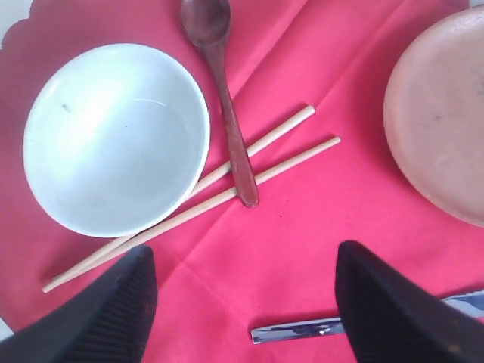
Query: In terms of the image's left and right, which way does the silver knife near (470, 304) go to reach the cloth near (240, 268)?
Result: left
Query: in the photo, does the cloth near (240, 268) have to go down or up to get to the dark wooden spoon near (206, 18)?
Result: up
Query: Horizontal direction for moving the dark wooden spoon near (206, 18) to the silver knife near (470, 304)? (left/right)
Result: right
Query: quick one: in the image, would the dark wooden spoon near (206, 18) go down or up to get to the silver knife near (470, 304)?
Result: down
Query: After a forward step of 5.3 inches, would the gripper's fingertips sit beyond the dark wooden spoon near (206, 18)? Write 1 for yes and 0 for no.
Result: 0
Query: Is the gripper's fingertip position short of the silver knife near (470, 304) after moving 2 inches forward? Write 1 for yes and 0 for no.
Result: 1
